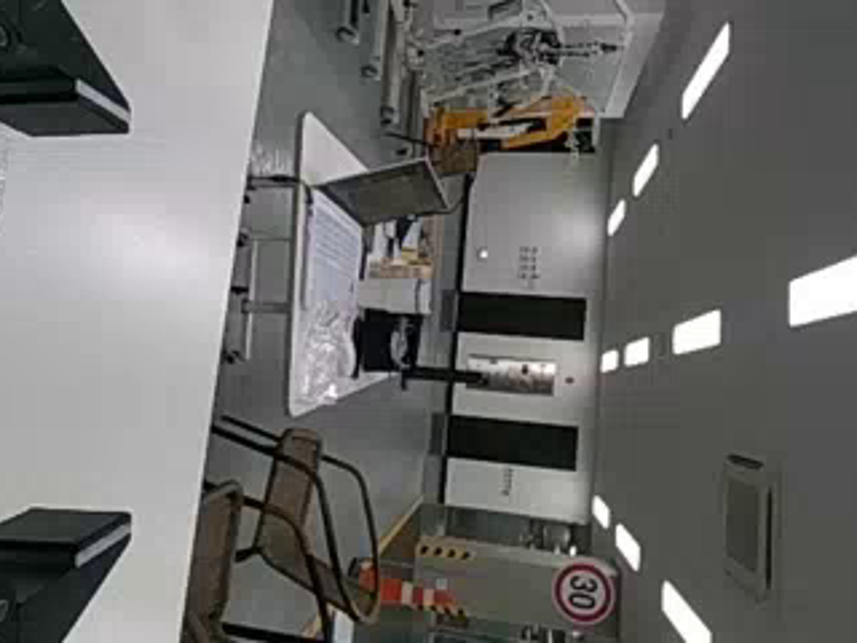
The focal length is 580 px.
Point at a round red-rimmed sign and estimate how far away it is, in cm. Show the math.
Pixel: (582, 585)
Endpoints: (555, 594), (614, 594)
Size in pixels = 614 - 555 = 59 px
Actual size ≈ 44.0 cm
Depth = focal length × actual size / size in pixels = 580 × 44.0 / 59 = 432.5 cm
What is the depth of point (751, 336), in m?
3.997
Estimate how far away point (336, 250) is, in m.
1.321
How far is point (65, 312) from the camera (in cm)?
42.6
